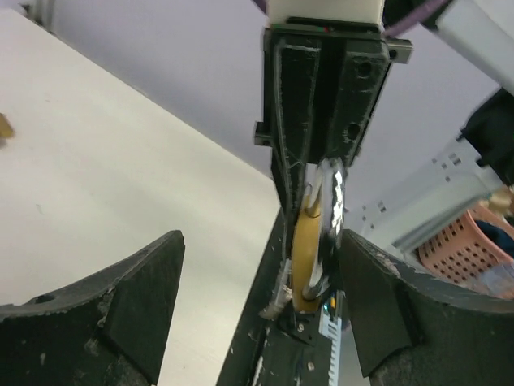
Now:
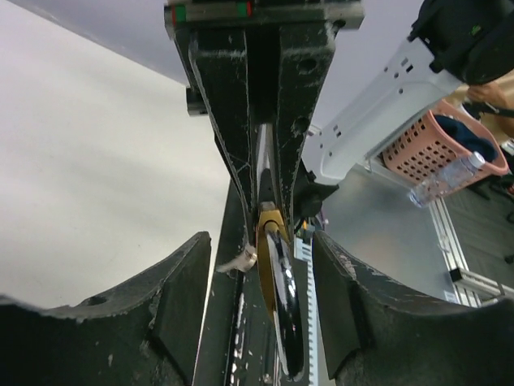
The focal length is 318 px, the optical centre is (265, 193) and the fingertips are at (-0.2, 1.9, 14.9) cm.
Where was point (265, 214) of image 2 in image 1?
[307, 222]
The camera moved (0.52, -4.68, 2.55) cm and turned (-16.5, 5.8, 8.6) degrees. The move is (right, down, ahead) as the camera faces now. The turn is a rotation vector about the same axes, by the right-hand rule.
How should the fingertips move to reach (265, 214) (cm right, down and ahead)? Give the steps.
Match in image 1: (307, 222)
Lens distortion: small
Without the rotation = (307, 222) rotated by (16.5, -5.8, -8.6) degrees = (272, 126)
Parallax in y = 126 - 214 = -88 px
Pixels from centre = 126 - 193 = -67 px
Depth = (focal length · move down - pixels from centre · move ahead) / parallax = (318 · (-4.68) - (-67) · 2.55) / (-88) = (-1488.24 - (-170.85)) / (-88) = -1317.39 / (-88) = 15.0 cm
Right of the camera = (x - centre x) · depth / focal length = (265 - 265) · 15.0 / 318 = 0.0 cm
Down from the camera = (y - centre y) · depth / focal length = (214 - 193) · 15.0 / 318 = 1.0 cm
From the fingertips = (right, down, depth) - fingertips = (0.0, 1.0, 15.0) - (-0.2, 1.9, 14.9) = (0.2, -0.9, 0.1) cm
If I closed now, would that point be between the fingertips? maybe
